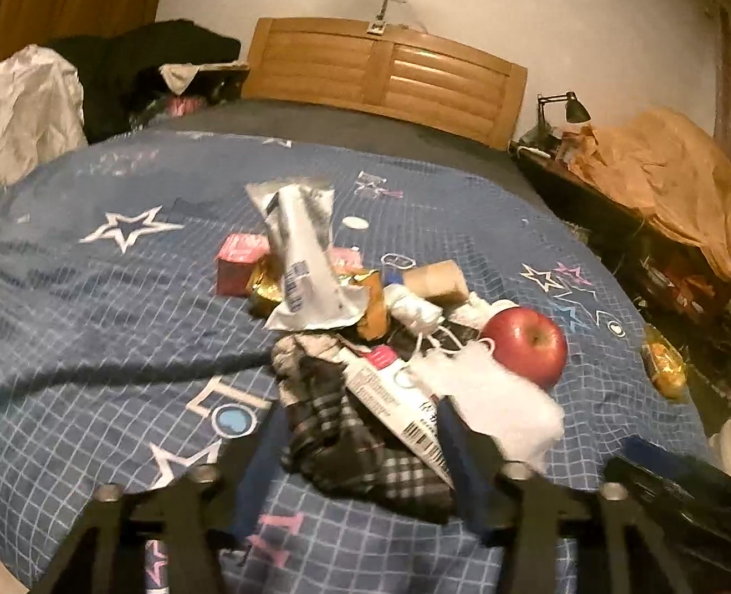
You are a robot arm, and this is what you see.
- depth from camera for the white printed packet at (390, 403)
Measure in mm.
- 185 mm
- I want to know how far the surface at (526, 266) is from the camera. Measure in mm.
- 466 mm
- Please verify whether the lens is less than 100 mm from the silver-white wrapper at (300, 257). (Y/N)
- N
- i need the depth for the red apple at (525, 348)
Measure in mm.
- 223 mm
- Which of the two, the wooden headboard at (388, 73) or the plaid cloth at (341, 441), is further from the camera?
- the wooden headboard
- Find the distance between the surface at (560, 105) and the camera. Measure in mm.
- 1402 mm
